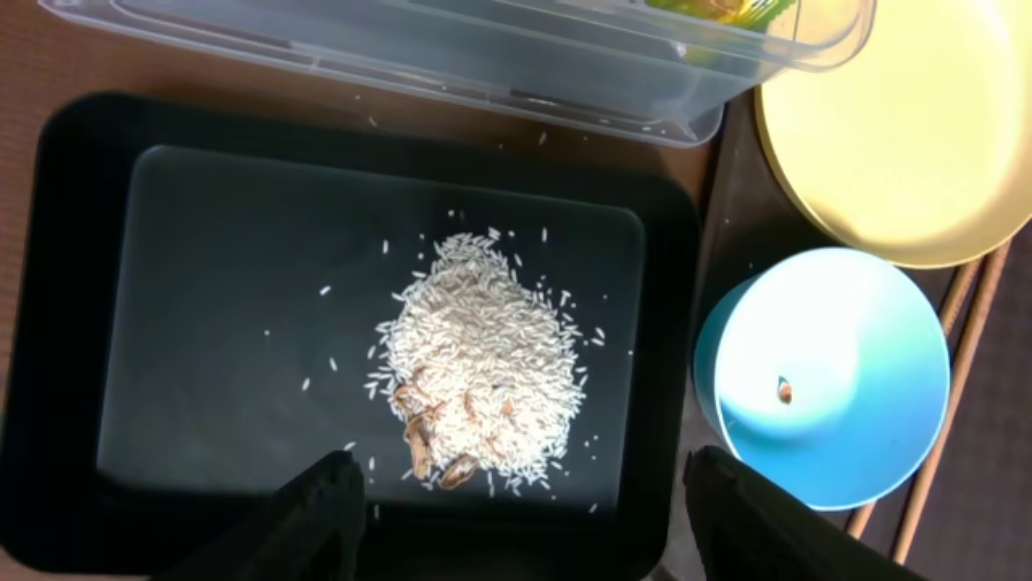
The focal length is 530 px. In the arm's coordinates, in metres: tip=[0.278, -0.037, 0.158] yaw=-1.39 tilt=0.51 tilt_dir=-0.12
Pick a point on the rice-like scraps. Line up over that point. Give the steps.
Rice-like scraps: pixel (482, 365)
Spot straight below the gripper: (462, 370)
Gap right in the picture ~ 0.010 m
Gap up in the picture ~ 0.002 m
Picture right, in the arm's axes = (cos(yaw), sin(yaw)) = (cos(-1.39), sin(-1.39)) = (0.180, -0.984)
Picture up, in the arm's axes = (-sin(yaw), cos(yaw)) = (0.984, 0.180)
Move = gap right * picture right + gap up * picture up = 0.010 * (0.180, -0.984) + 0.002 * (0.984, 0.180) = (0.004, -0.009) m
New position = tip + move = (0.278, -0.037) + (0.004, -0.009) = (0.282, -0.046) m
Length of the move = sqrt(0.004**2 + (-0.009)**2) = 0.010 m
Already lined up (within 0.02 m)? 0.010 < 0.02, so yes
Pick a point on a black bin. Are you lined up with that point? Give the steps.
Black bin: pixel (210, 292)
Spot straight below the gripper: (462, 370)
Gap right in the picture ~ -0.118 m
Gap up in the picture ~ 0.035 m
Picture right, in the arm's axes = (cos(yaw), sin(yaw)) = (cos(-1.39), sin(-1.39)) = (0.180, -0.984)
Picture up, in the arm's axes = (-sin(yaw), cos(yaw)) = (0.984, 0.180)
Move = gap right * picture right + gap up * picture up = -0.118 * (0.180, -0.984) + 0.035 * (0.984, 0.180) = (0.013, 0.122) m
New position = tip + move = (0.278, -0.037) + (0.013, 0.122) = (0.291, 0.085) m
Length of the move = sqrt(0.013**2 + 0.122**2) = 0.123 m
Lined up (within 0.02 m)? 0.123 >= 0.02, so no
